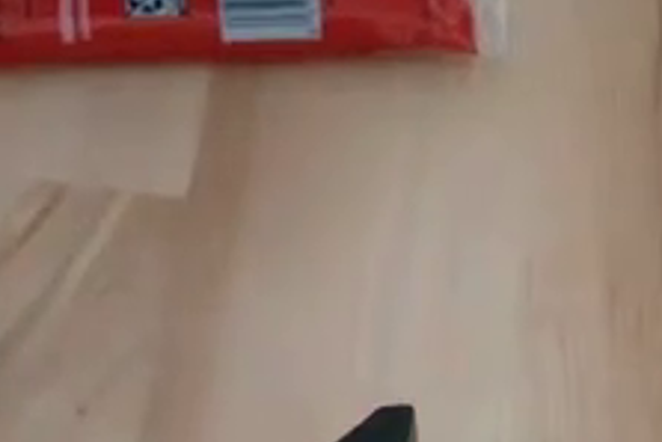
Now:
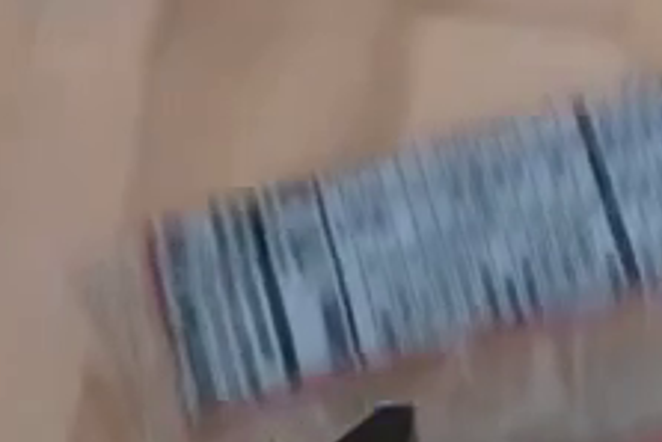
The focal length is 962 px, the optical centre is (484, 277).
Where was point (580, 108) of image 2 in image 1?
out of view
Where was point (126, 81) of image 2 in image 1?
out of view
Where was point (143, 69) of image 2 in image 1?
out of view
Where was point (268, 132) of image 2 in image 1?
out of view
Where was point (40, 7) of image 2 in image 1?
out of view
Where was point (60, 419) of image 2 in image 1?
out of view
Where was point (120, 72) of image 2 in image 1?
out of view
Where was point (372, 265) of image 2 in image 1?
out of view
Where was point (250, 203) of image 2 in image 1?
out of view
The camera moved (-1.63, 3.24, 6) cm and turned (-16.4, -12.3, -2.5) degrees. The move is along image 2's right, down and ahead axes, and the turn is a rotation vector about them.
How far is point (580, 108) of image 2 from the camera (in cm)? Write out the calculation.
In image 1: out of view, so can't triangulate
Estimated depth ~ 18.1 cm
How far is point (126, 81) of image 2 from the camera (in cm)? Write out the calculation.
In image 1: out of view, so can't triangulate
Estimated depth ~ 18.3 cm
